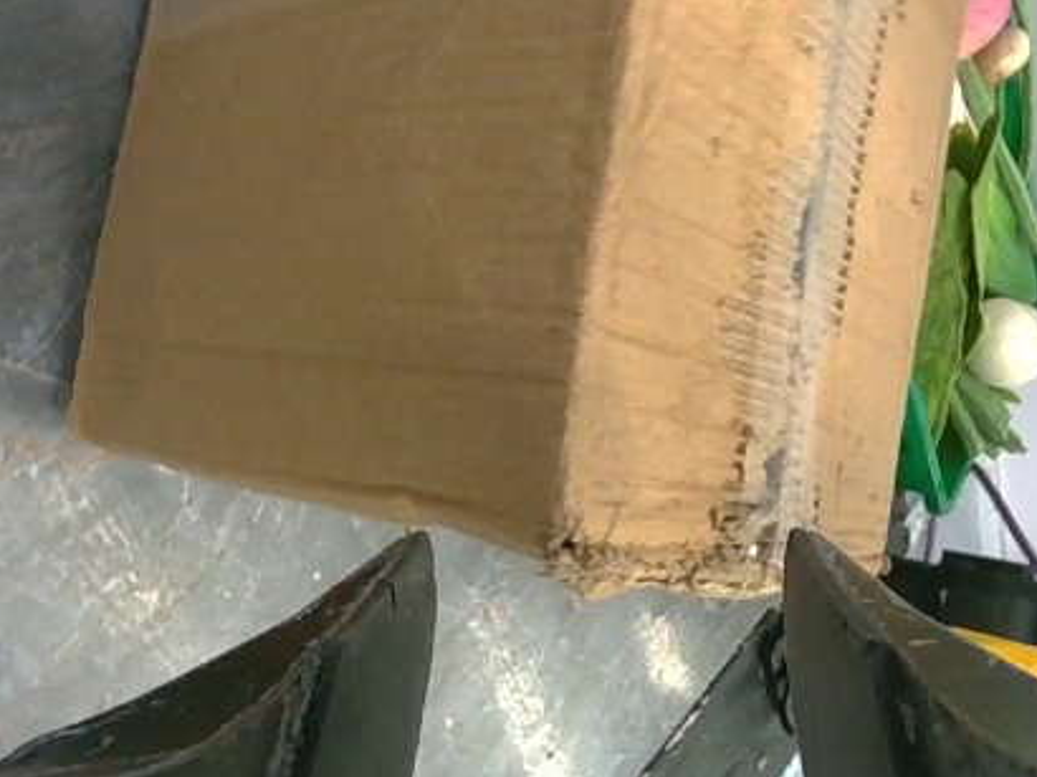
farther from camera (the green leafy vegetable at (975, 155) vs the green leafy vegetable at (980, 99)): the green leafy vegetable at (980, 99)
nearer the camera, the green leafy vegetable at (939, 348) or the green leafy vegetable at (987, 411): the green leafy vegetable at (939, 348)
